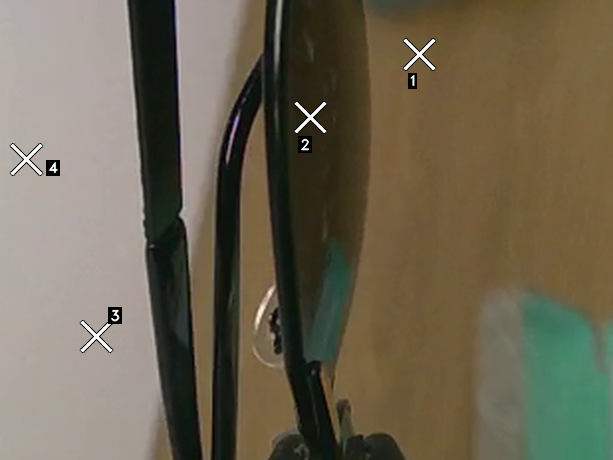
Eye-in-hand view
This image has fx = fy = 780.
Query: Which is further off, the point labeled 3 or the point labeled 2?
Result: The point labeled 3
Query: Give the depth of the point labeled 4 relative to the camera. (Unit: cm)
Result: 53.8 centimetres
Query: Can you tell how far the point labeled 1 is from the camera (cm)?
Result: 45.3 centimetres
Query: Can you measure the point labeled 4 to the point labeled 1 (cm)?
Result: 27.7 centimetres
